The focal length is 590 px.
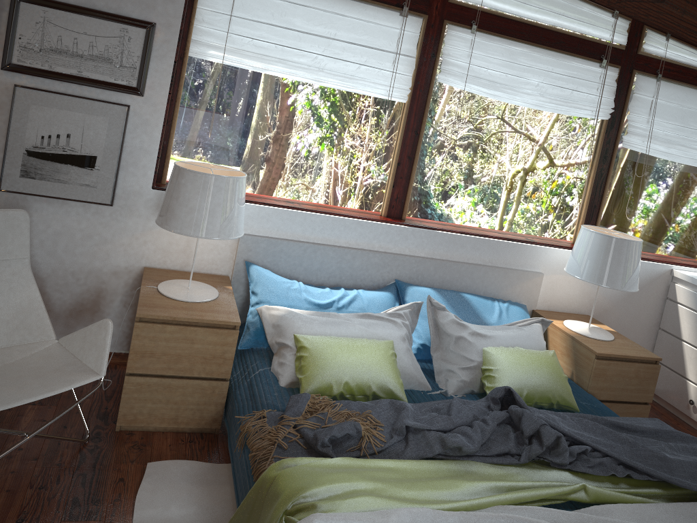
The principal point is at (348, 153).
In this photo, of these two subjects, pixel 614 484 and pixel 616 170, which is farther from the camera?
pixel 616 170

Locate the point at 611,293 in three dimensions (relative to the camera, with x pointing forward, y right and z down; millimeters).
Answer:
(3844, 1703, 907)

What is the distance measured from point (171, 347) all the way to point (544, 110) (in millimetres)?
2506

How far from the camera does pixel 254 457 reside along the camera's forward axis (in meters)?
2.04

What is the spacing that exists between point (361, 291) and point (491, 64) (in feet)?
5.02

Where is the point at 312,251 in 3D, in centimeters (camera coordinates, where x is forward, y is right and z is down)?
(321, -19, 53)

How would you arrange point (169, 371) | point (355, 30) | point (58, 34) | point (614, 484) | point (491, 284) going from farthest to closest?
point (491, 284)
point (355, 30)
point (58, 34)
point (169, 371)
point (614, 484)

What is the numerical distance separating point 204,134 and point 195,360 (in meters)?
1.17

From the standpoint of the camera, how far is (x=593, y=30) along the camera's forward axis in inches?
145

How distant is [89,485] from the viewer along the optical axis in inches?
83.5

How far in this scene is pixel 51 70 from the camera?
2.75m

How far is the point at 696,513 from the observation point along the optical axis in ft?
6.79

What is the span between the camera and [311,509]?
1669mm

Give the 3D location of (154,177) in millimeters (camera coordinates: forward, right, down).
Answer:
(2985, -977, 119)

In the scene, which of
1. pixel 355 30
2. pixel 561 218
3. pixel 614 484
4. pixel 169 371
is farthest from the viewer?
pixel 561 218

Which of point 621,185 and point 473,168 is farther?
point 621,185

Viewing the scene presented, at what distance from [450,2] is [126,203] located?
2.08 metres

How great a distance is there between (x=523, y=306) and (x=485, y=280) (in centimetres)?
27

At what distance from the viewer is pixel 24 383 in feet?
7.01

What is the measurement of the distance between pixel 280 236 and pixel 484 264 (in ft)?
4.13

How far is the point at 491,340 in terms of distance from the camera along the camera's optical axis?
291cm

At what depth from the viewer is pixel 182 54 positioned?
10.0 feet

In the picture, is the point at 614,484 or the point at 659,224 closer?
the point at 614,484
